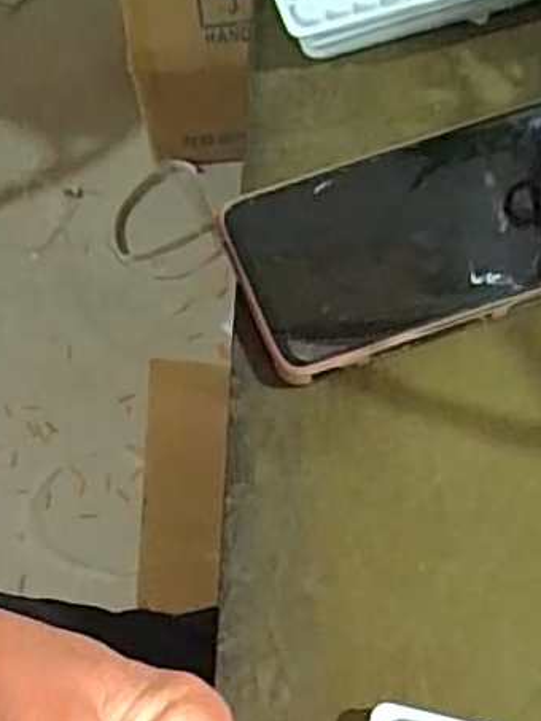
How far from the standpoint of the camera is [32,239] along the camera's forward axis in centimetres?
126.1

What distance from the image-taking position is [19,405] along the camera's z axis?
114.5 cm

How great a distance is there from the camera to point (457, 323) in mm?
338

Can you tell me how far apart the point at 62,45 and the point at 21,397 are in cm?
50.8

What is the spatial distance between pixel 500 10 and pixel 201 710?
30.8 cm

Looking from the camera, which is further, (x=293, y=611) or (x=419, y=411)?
(x=419, y=411)

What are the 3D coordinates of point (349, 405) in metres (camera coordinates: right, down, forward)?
(0.028, 0.016, 0.337)

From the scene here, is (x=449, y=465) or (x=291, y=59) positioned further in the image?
(x=291, y=59)

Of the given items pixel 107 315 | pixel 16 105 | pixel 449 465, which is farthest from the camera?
pixel 16 105

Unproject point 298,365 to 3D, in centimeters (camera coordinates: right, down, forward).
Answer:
(1.0, 0.2, 32.9)

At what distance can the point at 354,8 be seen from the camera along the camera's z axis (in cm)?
39.7

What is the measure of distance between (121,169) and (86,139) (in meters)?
0.063

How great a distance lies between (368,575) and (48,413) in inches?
34.94

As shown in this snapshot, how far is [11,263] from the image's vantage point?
4.109ft

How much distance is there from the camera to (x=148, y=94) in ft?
3.867

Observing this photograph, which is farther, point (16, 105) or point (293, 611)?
point (16, 105)

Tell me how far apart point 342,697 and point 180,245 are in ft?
3.205

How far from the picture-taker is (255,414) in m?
0.333

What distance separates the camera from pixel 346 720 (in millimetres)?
287

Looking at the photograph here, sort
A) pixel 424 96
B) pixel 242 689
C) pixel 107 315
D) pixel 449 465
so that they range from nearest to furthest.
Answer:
pixel 242 689 → pixel 449 465 → pixel 424 96 → pixel 107 315

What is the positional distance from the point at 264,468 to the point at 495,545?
0.267 ft

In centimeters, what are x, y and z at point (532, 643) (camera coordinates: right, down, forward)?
(8.4, 9.1, 29.7)

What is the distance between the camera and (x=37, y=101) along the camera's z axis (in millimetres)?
1328
